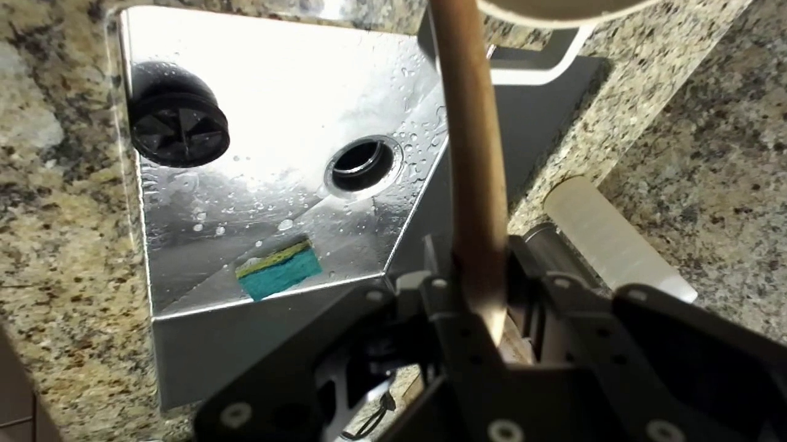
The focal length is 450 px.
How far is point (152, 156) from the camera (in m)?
0.430
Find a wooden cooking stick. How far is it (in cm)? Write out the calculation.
Pixel: (474, 135)
Opposite edges: (453, 173), (504, 168)
Size in the image = √((504 - 453)² + (173 - 168)²) = 51 px
True size ≈ 1.7 cm
Distance from the camera = focal length × true size / size in the image = 450 × 1.7 / 51 = 15.0 cm
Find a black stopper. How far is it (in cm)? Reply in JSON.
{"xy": [181, 125], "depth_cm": 41.4}
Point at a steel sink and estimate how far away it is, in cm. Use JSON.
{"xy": [276, 93], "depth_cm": 46.4}
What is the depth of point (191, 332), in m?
0.659
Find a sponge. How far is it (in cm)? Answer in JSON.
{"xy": [280, 271], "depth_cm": 66.2}
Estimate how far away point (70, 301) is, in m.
0.335
